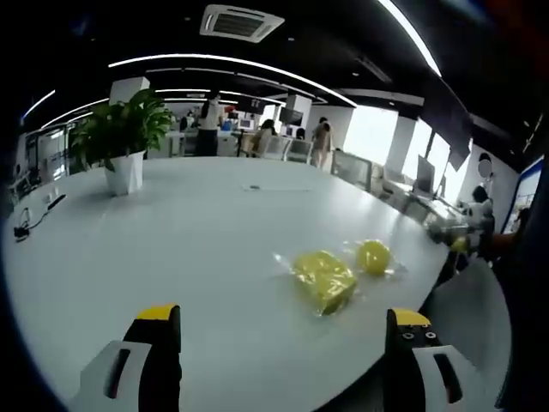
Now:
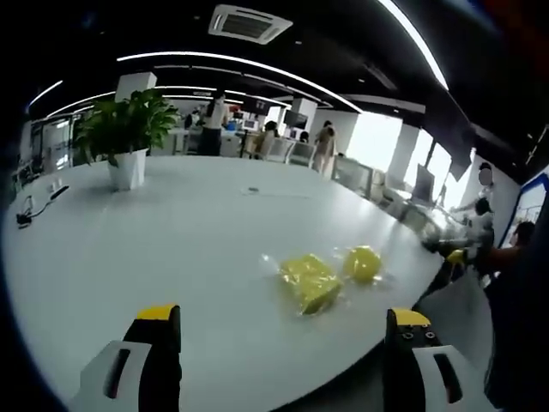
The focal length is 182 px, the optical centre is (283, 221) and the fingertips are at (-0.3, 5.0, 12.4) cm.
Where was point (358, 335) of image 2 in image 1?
[376, 330]
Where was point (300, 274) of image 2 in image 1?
[315, 272]
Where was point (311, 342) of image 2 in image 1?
[331, 342]
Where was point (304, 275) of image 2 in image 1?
[318, 272]
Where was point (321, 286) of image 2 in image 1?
[337, 284]
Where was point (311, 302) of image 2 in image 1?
[329, 301]
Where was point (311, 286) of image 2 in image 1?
[328, 284]
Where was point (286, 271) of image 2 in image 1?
[300, 270]
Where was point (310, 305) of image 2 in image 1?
[329, 304]
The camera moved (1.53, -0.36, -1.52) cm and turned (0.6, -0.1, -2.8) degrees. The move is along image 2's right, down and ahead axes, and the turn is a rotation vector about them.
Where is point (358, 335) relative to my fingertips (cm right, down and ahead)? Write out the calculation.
Match in image 1: (376, 330)
Lens distortion: too large to triangulate
Depth ≈ 23.1 cm
Right of the camera ≈ 11.8 cm
Down from the camera ≈ 18.0 cm
Offset = (right, down, depth) − fingertips = (11.8, 18.0, 23.1) − (-0.3, 5.0, 12.4) = (12.1, 13.0, 10.7) cm
Between the fingers? no
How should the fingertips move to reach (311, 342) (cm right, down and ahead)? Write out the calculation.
Match in image 1: (331, 342)
Lens distortion: too large to triangulate
Depth ≈ 20.9 cm
Right of the camera ≈ 3.9 cm
Down from the camera ≈ 16.7 cm
Offset = (right, down, depth) − fingertips = (3.9, 16.7, 20.9) − (-0.3, 5.0, 12.4) = (4.2, 11.7, 8.5) cm
Between the fingers? no
